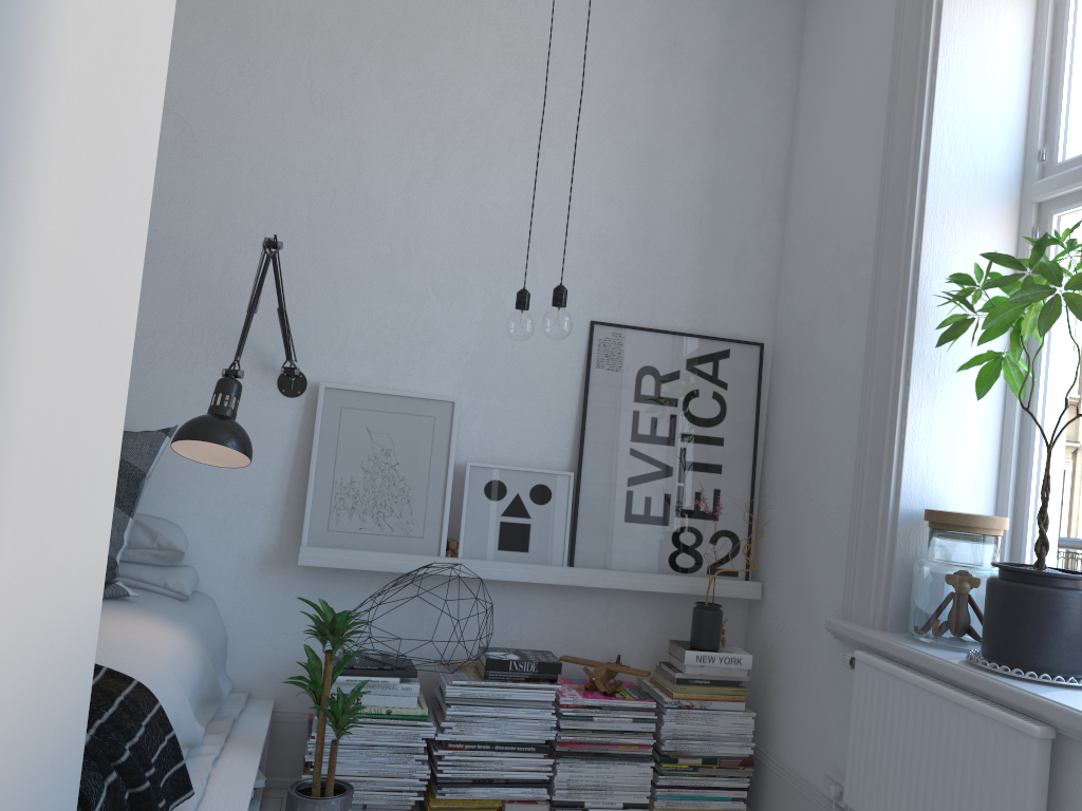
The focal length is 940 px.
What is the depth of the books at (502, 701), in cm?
288.4
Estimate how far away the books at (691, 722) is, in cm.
306.3
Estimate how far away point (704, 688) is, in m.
3.062
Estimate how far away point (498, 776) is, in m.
2.872
